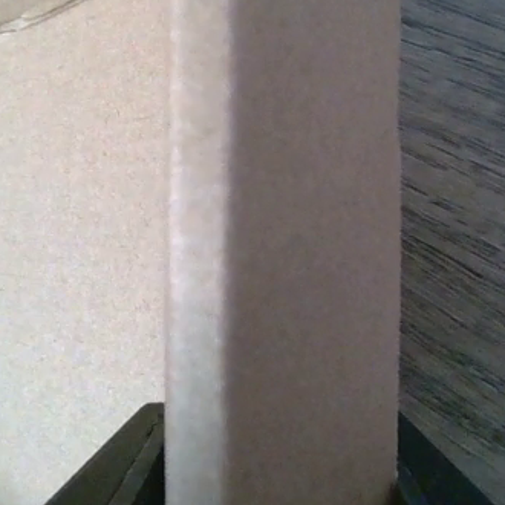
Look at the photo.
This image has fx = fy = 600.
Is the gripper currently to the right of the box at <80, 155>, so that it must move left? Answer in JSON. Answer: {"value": true}
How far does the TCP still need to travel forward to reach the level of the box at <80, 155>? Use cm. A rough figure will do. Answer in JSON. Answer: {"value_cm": 8}
